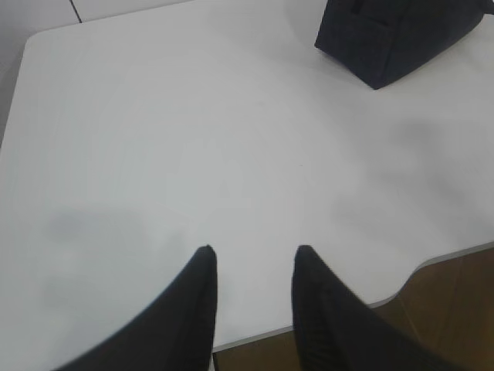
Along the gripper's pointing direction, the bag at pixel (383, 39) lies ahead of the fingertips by 33 centimetres.
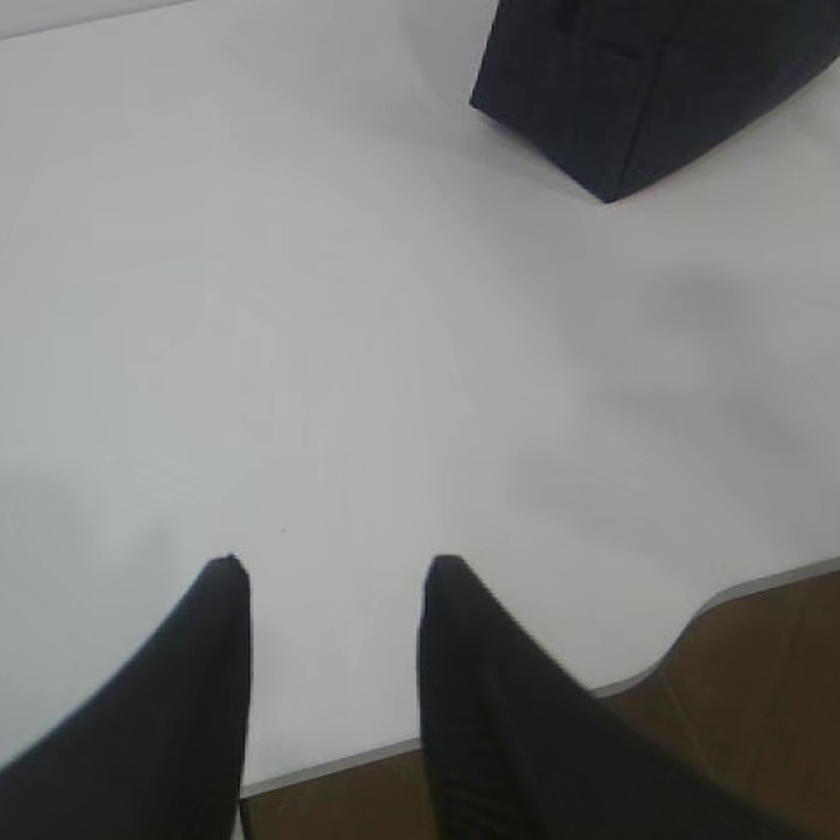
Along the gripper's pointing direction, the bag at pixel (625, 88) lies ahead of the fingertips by 33 centimetres.
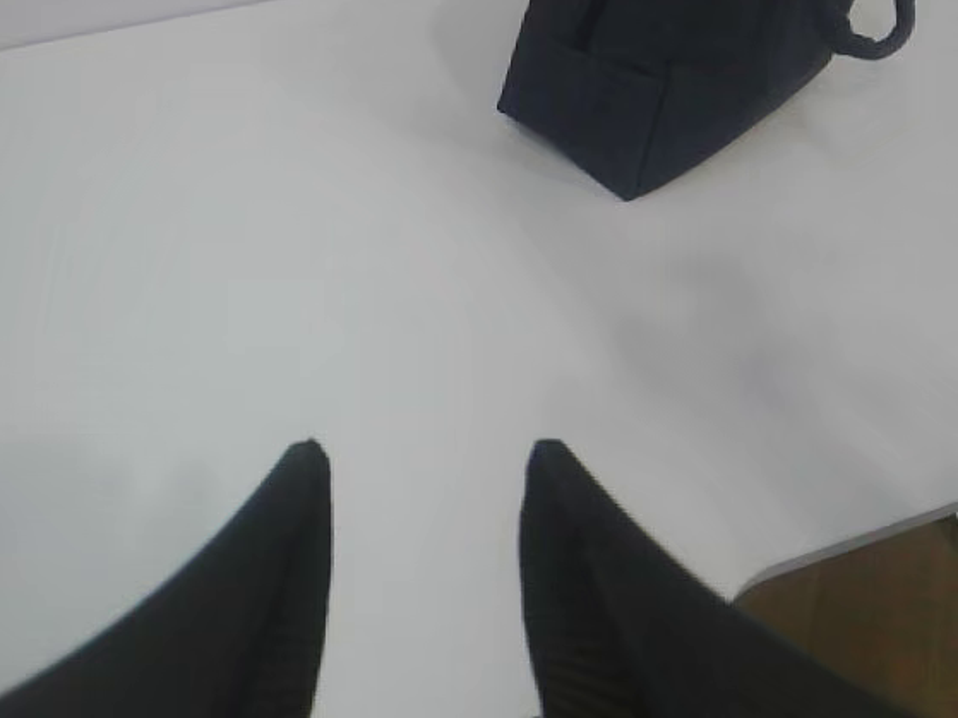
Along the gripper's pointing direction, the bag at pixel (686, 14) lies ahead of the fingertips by 33 centimetres.
